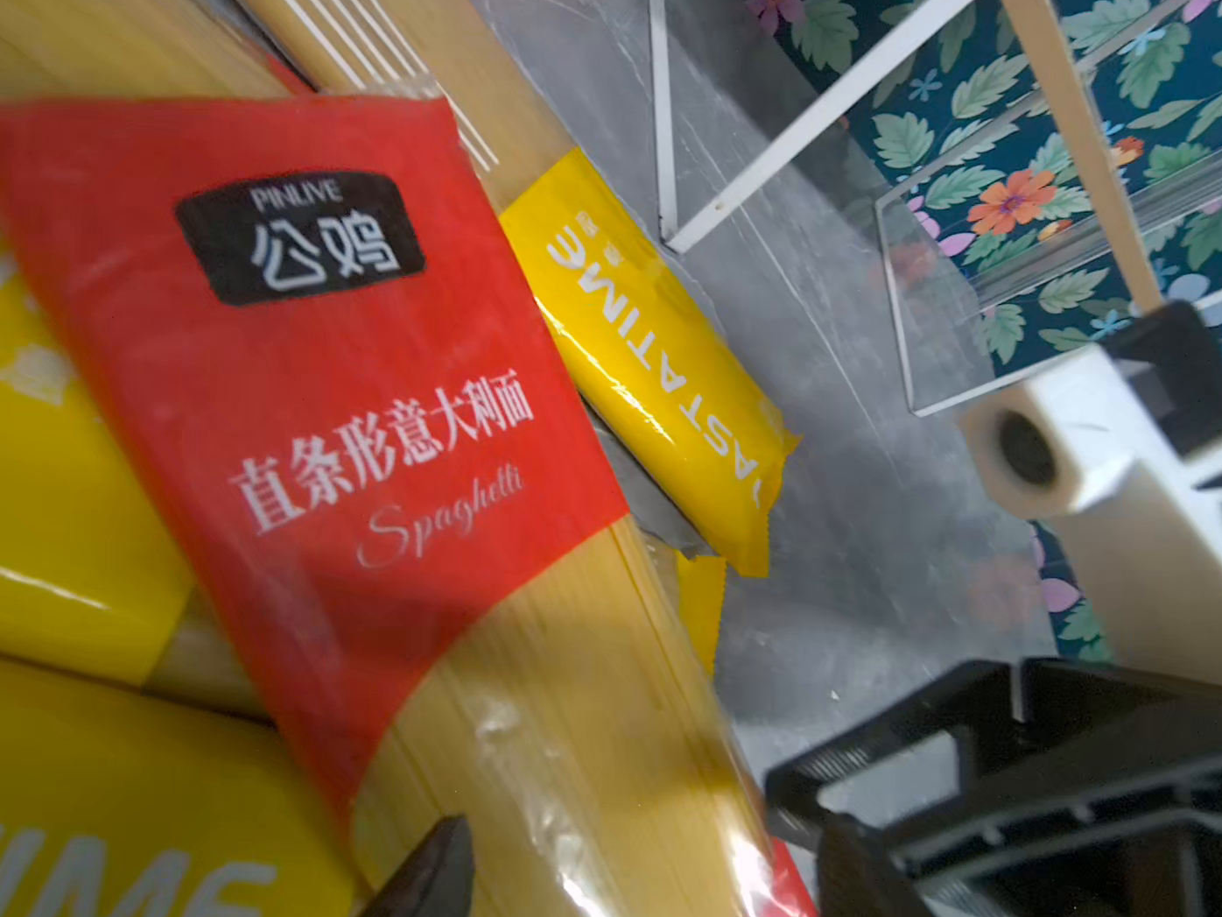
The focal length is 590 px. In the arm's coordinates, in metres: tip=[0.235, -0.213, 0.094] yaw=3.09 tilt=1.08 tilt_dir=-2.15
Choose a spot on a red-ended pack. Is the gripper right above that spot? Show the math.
Red-ended pack: pixel (274, 275)
Going straight down, the gripper lands at: (530, 840)
Error right in the picture: about -0.066 m
Error up in the picture: about 0.090 m
Picture right, in the arm's axes = (cos(yaw), sin(yaw)) = (cos(3.09), sin(3.09)) = (-0.999, 0.052)
Picture up, in the arm's axes = (-sin(yaw), cos(yaw)) = (-0.052, -0.999)
Move = error right * picture right + error up * picture up = -0.066 * (-0.999, 0.052) + 0.090 * (-0.052, -0.999) = (0.061, -0.093) m
Goal = tip + move = (0.235, -0.213) + (0.061, -0.093) = (0.296, -0.306) m
Length of the move = sqrt(0.061^2 + (-0.093)^2) = 0.111 m
Lined up (within 0.02 m)? 0.111 >= 0.02, so no
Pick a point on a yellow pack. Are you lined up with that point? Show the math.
Yellow pack: pixel (665, 384)
Going straight down, the gripper lands at: (530, 840)
Error right in the picture: about 0.059 m
Error up in the picture: about 0.137 m
Picture right, in the arm's axes = (cos(yaw), sin(yaw)) = (cos(3.09), sin(3.09)) = (-0.999, 0.052)
Picture up, in the arm's axes = (-sin(yaw), cos(yaw)) = (-0.052, -0.999)
Move = error right * picture right + error up * picture up = 0.059 * (-0.999, 0.052) + 0.137 * (-0.052, -0.999) = (-0.066, -0.134) m
Goal = tip + move = (0.235, -0.213) + (-0.066, -0.134) = (0.169, -0.347) m
Length of the move = sqrt((-0.066)^2 + (-0.134)^2) = 0.149 m
Lined up (within 0.02 m)? 0.149 >= 0.02, so no
